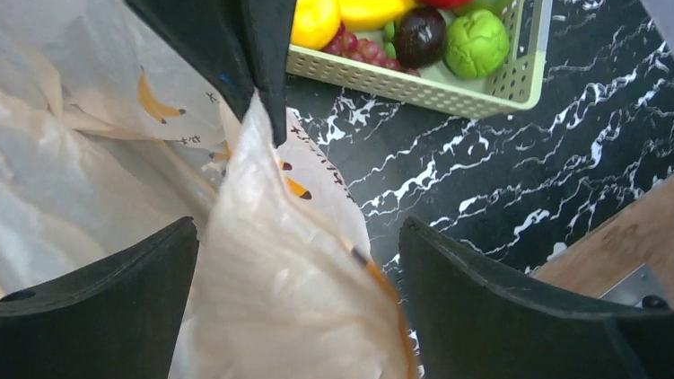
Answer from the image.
If this photo were rotated a quarter turn anticlockwise, which part would the bumpy green lime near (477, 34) end up in, bottom or top? Answer in JSON.
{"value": "top"}
Suppose a toy car drives from the bumpy green lime straight to the photo's right side. Does it have to cross the middle of the photo? Answer in JSON.
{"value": "no"}
